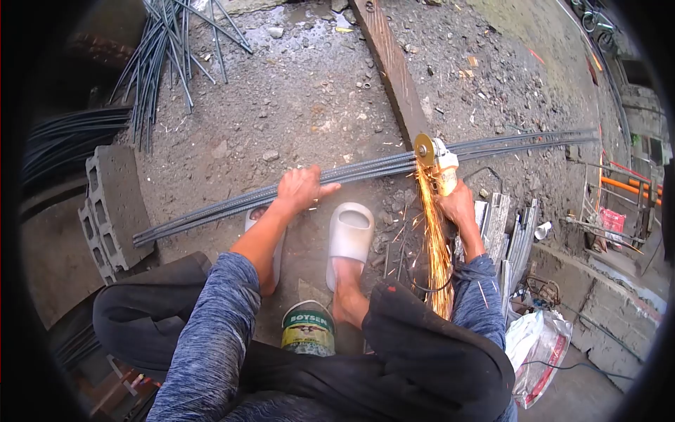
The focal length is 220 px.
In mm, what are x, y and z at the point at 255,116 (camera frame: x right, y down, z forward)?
(-262, -268, 524)

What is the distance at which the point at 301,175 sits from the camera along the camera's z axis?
0.469 m

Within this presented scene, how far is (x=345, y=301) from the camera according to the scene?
494 millimetres

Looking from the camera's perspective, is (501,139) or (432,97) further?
(501,139)

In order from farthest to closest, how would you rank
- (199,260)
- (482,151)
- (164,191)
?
1. (482,151)
2. (164,191)
3. (199,260)

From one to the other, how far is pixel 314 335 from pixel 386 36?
869 millimetres

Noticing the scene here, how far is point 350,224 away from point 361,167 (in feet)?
0.503

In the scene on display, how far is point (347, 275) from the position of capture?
0.547 meters

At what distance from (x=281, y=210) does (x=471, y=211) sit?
0.428 metres

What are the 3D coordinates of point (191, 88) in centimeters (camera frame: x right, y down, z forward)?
(-48.8, -38.1, 45.1)

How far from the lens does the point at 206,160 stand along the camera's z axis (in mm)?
523

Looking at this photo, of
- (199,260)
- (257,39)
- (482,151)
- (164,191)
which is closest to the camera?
(199,260)

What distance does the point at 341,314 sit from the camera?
523 millimetres

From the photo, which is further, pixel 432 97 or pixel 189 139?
pixel 432 97

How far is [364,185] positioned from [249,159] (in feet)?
1.089

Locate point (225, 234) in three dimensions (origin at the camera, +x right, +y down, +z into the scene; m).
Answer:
(-0.374, 0.067, 0.576)

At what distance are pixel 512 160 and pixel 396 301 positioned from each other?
0.776 metres

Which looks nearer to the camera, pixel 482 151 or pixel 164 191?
pixel 164 191

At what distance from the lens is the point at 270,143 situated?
54.4 centimetres

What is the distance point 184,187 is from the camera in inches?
20.53

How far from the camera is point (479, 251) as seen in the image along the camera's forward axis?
397 millimetres

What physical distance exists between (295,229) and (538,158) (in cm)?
108.1

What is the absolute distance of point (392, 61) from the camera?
18.92 inches
